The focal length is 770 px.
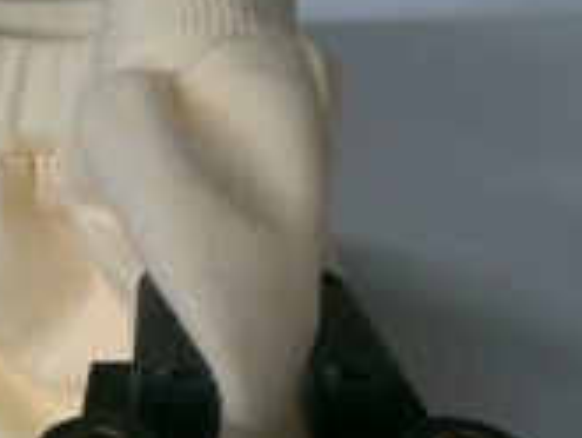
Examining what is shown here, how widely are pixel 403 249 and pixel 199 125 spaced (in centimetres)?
12.6

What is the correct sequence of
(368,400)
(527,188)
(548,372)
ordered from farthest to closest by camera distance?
(527,188) → (548,372) → (368,400)

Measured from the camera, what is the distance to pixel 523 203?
207mm

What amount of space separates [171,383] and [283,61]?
1.93 inches

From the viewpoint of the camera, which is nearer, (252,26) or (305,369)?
(305,369)

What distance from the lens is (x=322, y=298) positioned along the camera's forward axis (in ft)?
0.33

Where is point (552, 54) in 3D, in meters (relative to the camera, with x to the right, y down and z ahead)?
(0.068, -0.043, 0.221)

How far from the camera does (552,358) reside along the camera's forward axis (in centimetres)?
18.7

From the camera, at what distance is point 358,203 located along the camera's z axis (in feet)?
0.78

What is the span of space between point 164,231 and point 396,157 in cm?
15.2

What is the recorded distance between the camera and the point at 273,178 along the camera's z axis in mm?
95

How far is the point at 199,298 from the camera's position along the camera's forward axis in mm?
87

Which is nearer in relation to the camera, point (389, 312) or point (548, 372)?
point (548, 372)

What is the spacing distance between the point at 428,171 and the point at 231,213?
143 mm

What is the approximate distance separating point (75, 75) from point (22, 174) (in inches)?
1.10

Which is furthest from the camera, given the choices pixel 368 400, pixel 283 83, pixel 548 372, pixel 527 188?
pixel 527 188

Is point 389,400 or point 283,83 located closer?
point 389,400

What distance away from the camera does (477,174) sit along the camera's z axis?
218 mm

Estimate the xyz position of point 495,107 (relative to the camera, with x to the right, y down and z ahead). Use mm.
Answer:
(54, -30, 224)

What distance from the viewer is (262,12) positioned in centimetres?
11.3

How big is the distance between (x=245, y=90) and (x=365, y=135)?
0.477 feet

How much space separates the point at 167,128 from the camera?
10.2 centimetres

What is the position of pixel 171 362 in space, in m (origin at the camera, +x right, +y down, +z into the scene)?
(-0.013, 0.015, 0.080)
